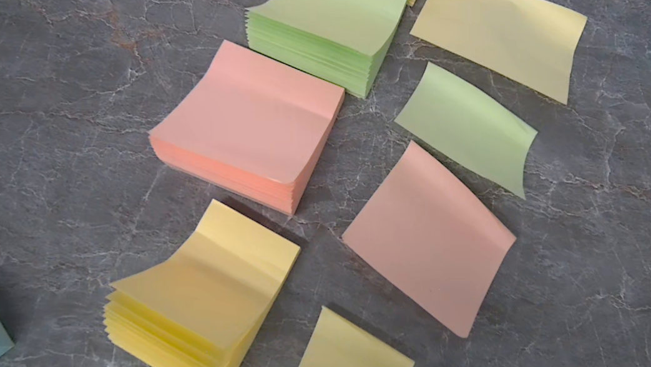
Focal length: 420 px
Query: A curtain is raised over the photo from its bottom edge. Which of the green page at (452, 115) or the pink page at (427, 236) gets covered first?
Result: The pink page.
Query: Scanning this photo from top to bottom, which do you reach first, the pink page at (427, 236) or the green page at (452, 115)?
Result: The green page.
Query: If we cropped this photo down to only its left half, would the green page at (452, 115) still be in it?
Result: No.
